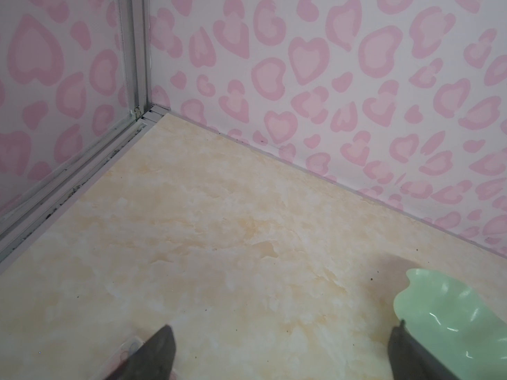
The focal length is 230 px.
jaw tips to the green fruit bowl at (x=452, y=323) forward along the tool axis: 19.9 centimetres
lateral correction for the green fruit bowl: 29.1 centimetres right
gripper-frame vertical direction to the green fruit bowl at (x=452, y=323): down
